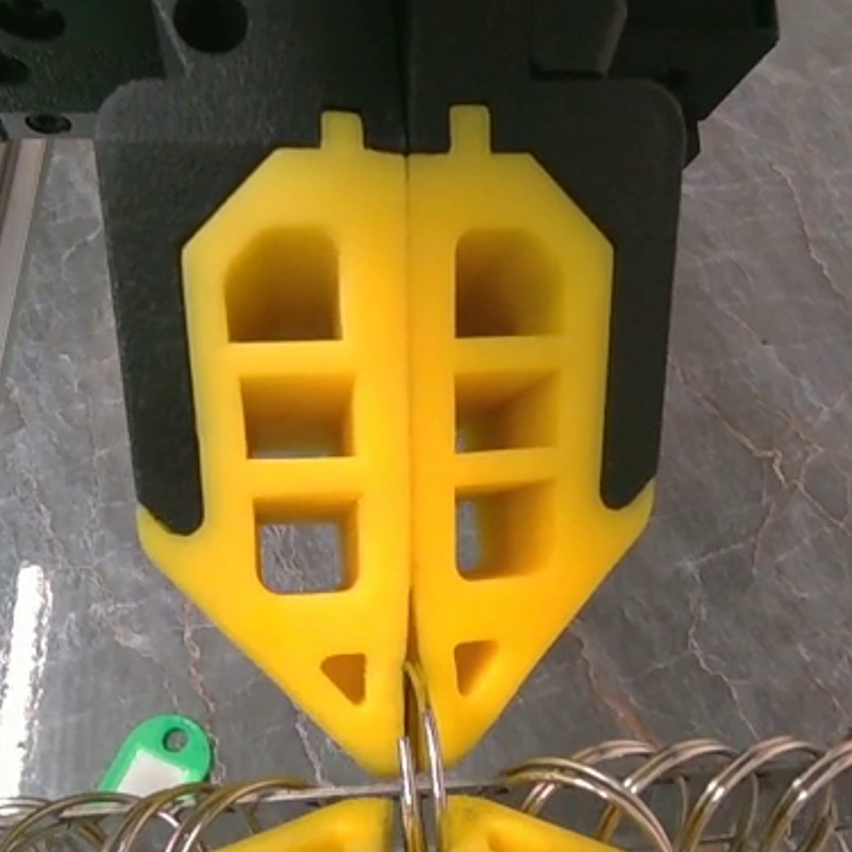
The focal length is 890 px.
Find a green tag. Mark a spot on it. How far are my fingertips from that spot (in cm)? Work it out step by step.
Where the fingertips would meet: pixel (421, 840), depth ≈ 9.3 cm
Green tag: pixel (164, 753), depth ≈ 22.0 cm
Forward = object depth − fingertip depth = 22.0 − 9.3 = 12.7 cm
Right of the fingertips ≈ -6.3 cm
Down from the fingertips ≈ 2.6 cm
Distance = √(forward² + right² + down²) = √(12.7² + (-6.3)² + 2.6²) = 14.4 cm
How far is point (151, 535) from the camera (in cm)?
8.3
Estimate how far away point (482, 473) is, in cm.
8.8
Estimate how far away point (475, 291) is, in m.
0.092
